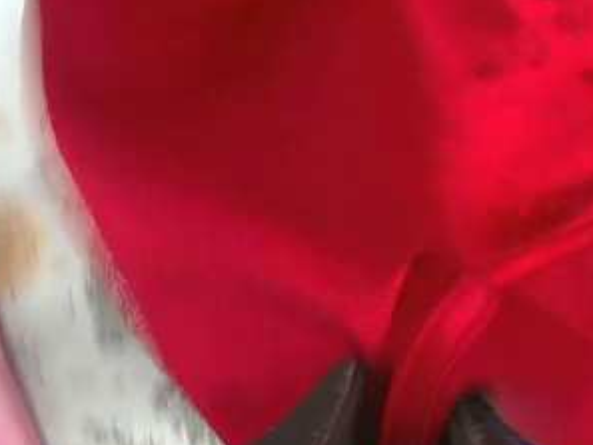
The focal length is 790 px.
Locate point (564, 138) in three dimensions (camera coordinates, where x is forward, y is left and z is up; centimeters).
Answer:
(24.4, -8.6, 2.7)

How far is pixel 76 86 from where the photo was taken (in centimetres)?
24.3

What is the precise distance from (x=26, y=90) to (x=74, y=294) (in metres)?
0.064

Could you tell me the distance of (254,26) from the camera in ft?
0.791

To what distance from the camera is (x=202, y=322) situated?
233 mm

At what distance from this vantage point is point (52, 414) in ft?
0.862

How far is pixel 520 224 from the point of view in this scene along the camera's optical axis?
0.244 metres

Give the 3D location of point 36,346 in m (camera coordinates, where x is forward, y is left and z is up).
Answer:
(0.262, 0.082, -0.040)

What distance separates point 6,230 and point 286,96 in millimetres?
99

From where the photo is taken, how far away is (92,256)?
10.22 inches

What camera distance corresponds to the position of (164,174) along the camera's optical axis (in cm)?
23.6

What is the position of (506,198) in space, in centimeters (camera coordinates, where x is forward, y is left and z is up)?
(24.1, -6.6, 0.8)

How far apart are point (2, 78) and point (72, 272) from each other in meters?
0.063

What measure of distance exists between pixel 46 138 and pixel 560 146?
0.528ft

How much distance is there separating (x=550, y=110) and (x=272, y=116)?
8.7 cm

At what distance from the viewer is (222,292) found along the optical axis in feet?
0.751

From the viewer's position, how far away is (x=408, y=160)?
0.232 meters

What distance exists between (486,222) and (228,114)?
3.31 inches
